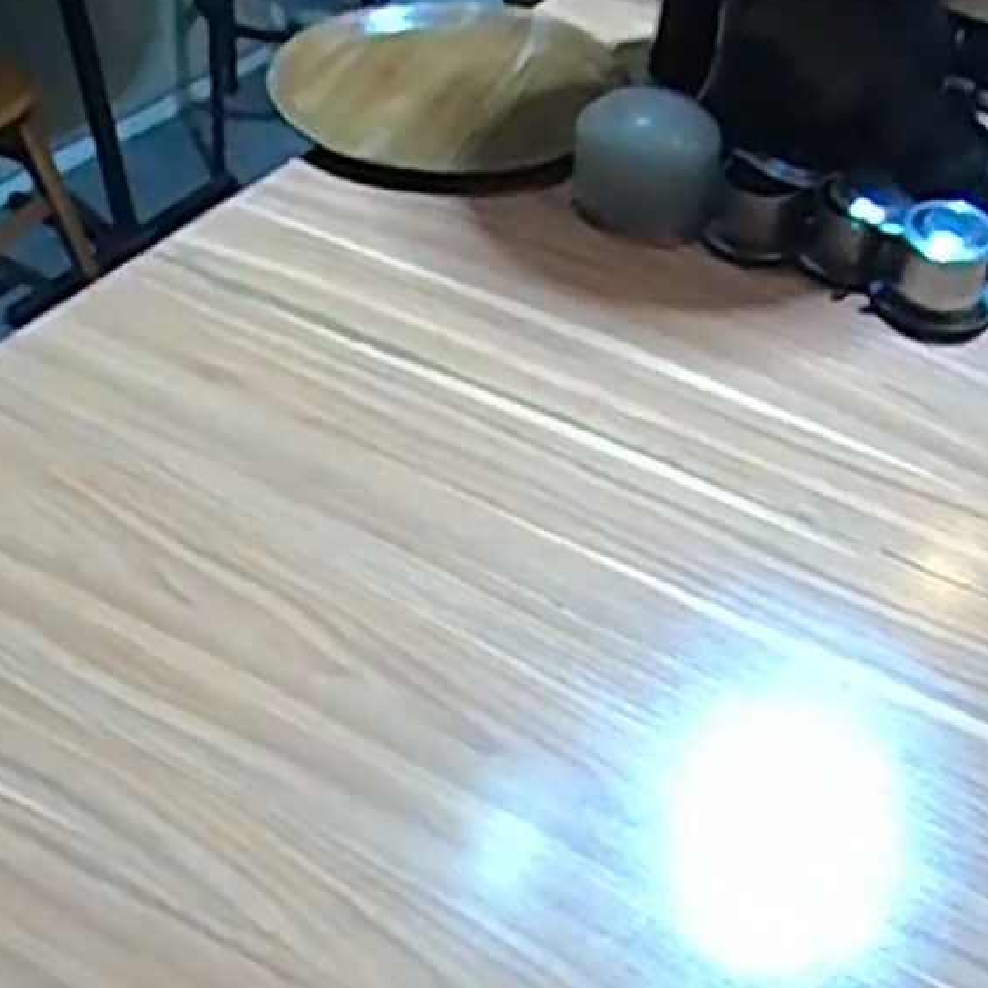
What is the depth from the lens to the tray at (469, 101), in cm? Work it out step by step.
Opposite edges: (266, 80), (627, 80)
Physical span parallel to the image plane ≈ 30.7 cm
Apparent span = 627 - 266 = 361 px
Focal length ≈ 1370 px
Distance from the camera = focal length * physical span / apparent span = 1370 * 30.7 / 361 = 116.5 cm
